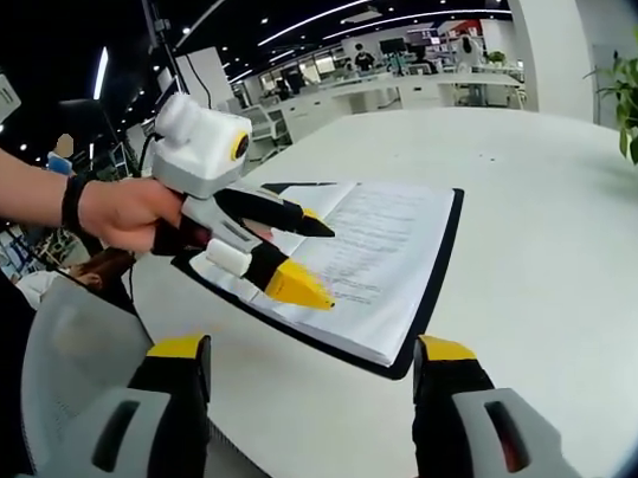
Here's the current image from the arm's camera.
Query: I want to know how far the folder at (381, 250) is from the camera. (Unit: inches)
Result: The folder at (381, 250) sits about 11.9 inches away.
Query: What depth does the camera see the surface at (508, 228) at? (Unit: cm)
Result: The surface at (508, 228) sits about 26.2 centimetres away.
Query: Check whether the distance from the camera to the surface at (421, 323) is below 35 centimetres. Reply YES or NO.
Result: YES
